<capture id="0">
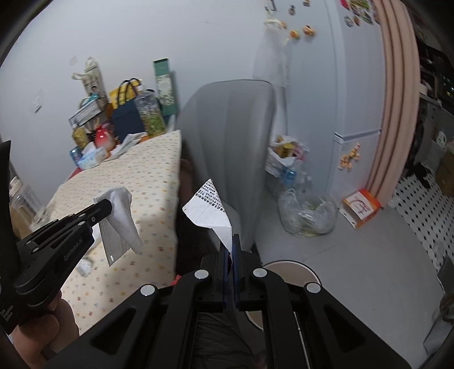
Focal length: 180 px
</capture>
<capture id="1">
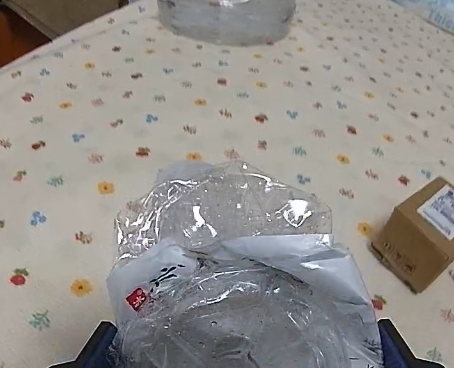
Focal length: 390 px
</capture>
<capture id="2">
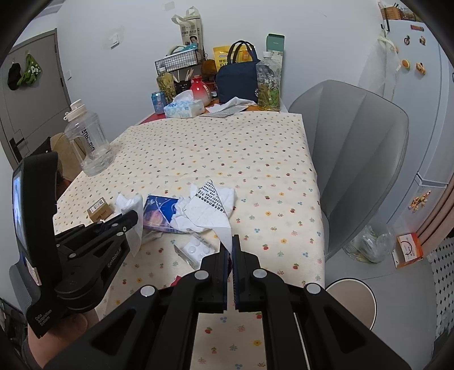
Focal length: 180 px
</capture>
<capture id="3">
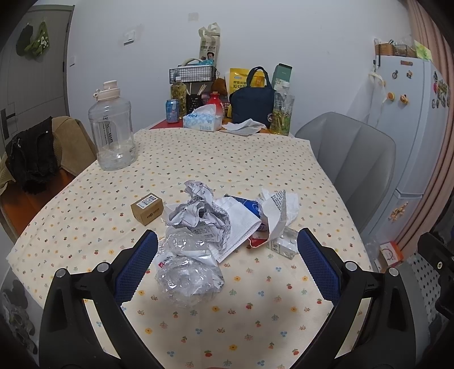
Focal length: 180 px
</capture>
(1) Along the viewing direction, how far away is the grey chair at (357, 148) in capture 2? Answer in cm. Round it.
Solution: Around 40 centimeters.
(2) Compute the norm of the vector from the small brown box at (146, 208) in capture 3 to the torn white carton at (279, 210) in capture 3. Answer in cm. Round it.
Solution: approx 19 centimeters
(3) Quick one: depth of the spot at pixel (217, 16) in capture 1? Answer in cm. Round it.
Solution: About 29 centimeters.
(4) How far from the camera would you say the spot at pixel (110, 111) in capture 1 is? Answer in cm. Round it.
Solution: The spot at pixel (110, 111) in capture 1 sits about 21 centimeters away.
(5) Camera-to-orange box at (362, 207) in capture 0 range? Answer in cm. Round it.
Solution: 90 centimeters from the camera.
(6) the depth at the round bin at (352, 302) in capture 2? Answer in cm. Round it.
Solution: Estimated at 43 centimeters.
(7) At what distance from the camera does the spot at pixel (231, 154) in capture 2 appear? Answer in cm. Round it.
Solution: Estimated at 37 centimeters.
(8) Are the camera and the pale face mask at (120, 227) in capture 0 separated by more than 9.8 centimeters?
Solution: Yes.
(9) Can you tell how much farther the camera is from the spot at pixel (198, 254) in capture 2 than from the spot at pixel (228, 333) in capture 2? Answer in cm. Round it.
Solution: Something like 7 centimeters.
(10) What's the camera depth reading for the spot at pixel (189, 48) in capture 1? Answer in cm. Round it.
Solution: Estimated at 29 centimeters.
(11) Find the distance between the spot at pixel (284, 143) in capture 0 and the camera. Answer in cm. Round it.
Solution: Approximately 109 centimeters.
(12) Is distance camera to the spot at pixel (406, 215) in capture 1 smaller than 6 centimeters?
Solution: No.
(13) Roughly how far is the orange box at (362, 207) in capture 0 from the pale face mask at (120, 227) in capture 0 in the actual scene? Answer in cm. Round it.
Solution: About 126 centimeters.
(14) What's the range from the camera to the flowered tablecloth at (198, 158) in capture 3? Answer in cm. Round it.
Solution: Its depth is about 45 centimeters.
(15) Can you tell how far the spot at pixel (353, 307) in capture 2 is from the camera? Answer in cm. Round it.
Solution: That's 42 centimeters.
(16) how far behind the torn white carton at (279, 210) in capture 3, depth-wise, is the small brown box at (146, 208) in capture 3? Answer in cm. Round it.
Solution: It's 4 centimeters deeper.
